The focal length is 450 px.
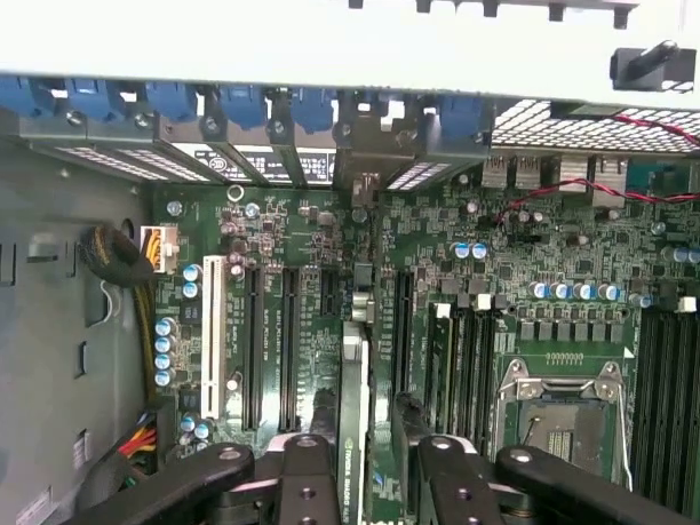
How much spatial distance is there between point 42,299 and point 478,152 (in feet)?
0.522

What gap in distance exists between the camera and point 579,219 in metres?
0.253

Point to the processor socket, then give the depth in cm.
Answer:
(563, 405), 25.6 cm

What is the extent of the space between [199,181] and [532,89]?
178 millimetres

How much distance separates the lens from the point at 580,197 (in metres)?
0.236

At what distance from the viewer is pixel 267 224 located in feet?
0.799

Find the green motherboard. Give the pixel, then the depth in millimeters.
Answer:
(299,239), 246 millimeters

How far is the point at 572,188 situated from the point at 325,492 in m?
0.198

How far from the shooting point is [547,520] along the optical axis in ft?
0.298

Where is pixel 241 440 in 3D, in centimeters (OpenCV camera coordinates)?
(-6.0, 9.9, 24.7)

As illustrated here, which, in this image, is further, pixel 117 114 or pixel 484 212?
pixel 484 212

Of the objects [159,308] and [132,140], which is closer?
[132,140]

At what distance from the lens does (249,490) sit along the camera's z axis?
91 mm

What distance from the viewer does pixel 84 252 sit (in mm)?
179

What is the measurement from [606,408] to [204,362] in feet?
0.745

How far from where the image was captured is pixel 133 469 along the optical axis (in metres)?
0.204

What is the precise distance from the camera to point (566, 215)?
0.253 metres

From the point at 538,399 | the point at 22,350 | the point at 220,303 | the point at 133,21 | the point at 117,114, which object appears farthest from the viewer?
the point at 538,399

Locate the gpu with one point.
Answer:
[352, 423]

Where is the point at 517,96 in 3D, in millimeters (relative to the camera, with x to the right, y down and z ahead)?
(37, -36, 99)
